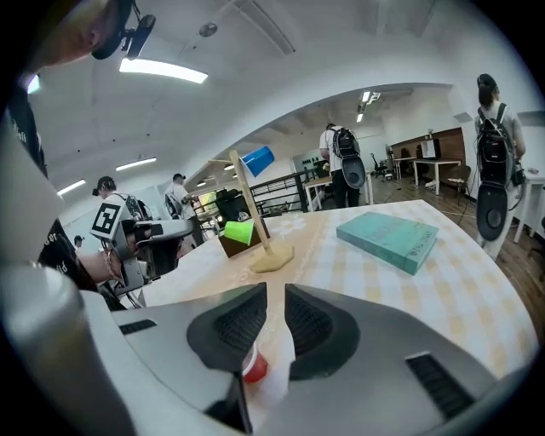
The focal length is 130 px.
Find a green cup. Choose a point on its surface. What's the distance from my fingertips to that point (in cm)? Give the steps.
Where the fingertips would meet: at (268, 281), depth: about 10.7 cm
Green cup: at (237, 231), depth: about 35.1 cm
Ahead = object depth - fingertip depth = 35.1 - 10.7 = 24.4 cm
Right of the fingertips: about -10.2 cm
Down from the fingertips: about -2.5 cm
Distance = sqrt(ahead^2 + right^2 + down^2) = sqrt(24.4^2 + (-10.2)^2 + (-2.5)^2) = 26.6 cm
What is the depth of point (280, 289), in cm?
27.6
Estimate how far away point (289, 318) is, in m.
0.091
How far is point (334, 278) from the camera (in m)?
0.258
